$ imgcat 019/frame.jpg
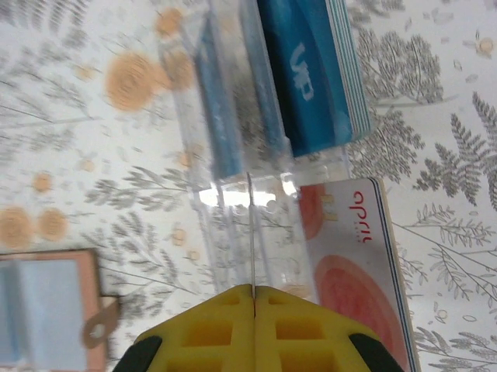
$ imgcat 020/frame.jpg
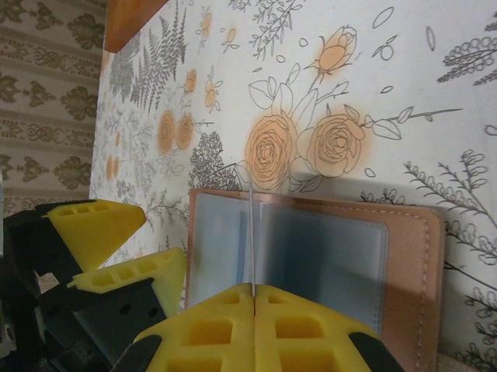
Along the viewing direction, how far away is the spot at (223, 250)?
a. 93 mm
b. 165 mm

b.

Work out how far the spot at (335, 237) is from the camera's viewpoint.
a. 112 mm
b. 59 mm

a.

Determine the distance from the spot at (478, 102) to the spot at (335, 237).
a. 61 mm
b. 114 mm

a.

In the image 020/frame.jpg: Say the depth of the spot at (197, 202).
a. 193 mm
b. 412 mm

a.

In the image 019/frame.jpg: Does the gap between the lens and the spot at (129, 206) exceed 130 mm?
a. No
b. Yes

b.

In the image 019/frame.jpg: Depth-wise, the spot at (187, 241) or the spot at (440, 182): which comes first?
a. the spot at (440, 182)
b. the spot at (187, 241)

a.

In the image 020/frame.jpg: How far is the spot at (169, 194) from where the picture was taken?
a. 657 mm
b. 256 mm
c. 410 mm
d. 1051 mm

b.

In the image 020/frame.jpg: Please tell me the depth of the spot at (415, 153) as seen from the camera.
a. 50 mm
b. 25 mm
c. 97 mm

c.

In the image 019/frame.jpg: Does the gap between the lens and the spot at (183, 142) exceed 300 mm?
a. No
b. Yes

a.

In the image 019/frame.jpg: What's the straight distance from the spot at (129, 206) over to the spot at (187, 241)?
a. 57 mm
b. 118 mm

a.

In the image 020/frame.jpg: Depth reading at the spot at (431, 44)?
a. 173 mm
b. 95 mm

b.

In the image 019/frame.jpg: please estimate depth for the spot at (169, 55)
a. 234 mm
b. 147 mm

a.

